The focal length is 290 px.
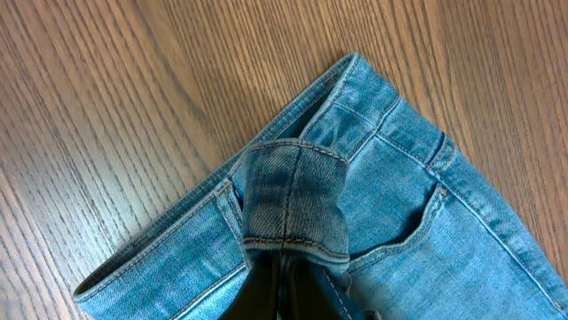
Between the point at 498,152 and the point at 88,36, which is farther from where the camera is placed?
the point at 498,152

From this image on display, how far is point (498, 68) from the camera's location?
0.20 m

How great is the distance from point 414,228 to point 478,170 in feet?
0.22

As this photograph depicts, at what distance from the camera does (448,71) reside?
0.635ft

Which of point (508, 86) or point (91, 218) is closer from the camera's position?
point (91, 218)

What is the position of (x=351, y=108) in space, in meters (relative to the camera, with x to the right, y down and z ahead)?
(0.041, -0.033, 0.179)

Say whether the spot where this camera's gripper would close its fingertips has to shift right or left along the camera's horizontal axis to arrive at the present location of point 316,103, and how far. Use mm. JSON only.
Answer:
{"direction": "right", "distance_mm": 20}

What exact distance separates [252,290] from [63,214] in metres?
0.17

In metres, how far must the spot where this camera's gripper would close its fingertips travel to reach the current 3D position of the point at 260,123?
0.11

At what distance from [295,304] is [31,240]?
19.6 centimetres

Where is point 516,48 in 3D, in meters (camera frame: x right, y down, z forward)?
(0.160, -0.078, 0.197)

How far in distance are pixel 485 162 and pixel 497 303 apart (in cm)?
10.2

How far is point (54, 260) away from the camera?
7.02 inches

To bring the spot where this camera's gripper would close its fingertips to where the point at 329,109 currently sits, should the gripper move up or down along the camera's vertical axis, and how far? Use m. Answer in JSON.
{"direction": "up", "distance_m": 0.065}

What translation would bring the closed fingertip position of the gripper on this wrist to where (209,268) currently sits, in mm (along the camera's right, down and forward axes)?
(-45, 32, 80)

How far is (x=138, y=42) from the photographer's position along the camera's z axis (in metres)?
0.17

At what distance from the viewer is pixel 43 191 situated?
0.568ft

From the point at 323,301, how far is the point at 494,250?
0.20m

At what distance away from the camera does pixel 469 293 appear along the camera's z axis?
0.658ft

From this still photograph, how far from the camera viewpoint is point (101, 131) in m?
0.17

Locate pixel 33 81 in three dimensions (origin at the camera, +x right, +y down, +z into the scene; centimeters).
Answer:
(-14.7, -4.6, 16.6)

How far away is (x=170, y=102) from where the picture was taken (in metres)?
0.18

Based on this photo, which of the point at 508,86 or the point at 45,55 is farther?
the point at 508,86

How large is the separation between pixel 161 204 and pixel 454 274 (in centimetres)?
20.2

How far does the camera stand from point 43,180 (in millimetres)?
172
